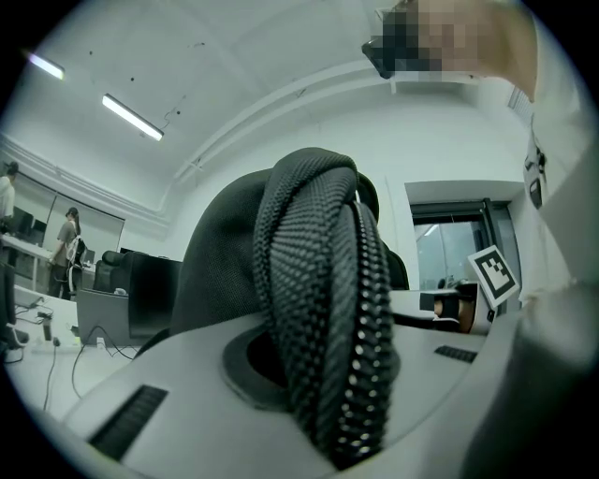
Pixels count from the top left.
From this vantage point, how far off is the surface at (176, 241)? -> 2.029 meters
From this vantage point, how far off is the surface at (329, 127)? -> 1.168 meters
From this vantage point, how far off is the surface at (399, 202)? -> 0.717 meters
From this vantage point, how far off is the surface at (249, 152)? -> 1.691 meters
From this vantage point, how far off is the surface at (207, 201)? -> 1.823 meters
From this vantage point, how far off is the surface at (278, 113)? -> 1.175 meters
